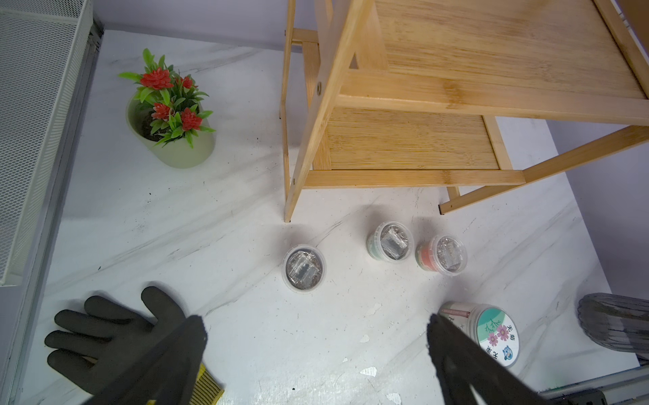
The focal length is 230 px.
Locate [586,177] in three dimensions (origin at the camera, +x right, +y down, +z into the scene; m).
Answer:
(0.718, -0.055, 0.610)

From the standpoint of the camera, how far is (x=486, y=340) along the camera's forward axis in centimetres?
35.0

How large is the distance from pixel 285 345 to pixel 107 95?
1.739ft

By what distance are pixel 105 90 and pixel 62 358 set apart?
1.349 ft

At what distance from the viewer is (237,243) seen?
1.304 feet

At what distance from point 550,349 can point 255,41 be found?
89.6 centimetres

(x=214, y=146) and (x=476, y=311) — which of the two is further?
(x=214, y=146)

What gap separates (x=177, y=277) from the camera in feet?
1.198

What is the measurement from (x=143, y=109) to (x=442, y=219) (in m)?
0.588

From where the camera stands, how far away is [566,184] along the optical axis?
1.998 feet

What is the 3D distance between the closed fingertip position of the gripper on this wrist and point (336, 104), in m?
0.111

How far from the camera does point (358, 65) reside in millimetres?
141

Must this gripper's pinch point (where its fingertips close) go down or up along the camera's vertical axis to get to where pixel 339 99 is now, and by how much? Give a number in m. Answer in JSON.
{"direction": "up", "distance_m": 0.105}

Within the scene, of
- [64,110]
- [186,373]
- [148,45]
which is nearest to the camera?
[186,373]

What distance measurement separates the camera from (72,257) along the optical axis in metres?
0.345

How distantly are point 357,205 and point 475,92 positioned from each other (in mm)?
322

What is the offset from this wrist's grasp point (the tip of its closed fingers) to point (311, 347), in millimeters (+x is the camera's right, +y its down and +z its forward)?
(-13, 178, 280)

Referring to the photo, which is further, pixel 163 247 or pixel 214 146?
pixel 214 146

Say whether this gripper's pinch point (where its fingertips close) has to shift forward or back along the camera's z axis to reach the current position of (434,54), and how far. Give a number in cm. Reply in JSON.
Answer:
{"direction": "forward", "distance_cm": 6.7}

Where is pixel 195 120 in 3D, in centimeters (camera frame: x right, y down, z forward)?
(-17.7, -10.6, 32.6)

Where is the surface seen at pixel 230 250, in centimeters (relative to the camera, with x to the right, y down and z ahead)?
(-15.3, 8.2, 39.2)

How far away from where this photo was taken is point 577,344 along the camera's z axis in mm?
480

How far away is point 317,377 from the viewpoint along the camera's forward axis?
1.198 ft

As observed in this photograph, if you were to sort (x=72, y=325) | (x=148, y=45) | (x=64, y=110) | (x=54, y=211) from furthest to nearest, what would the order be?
(x=148, y=45), (x=54, y=211), (x=72, y=325), (x=64, y=110)

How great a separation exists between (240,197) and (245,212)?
28 millimetres

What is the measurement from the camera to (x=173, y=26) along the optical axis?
496 mm
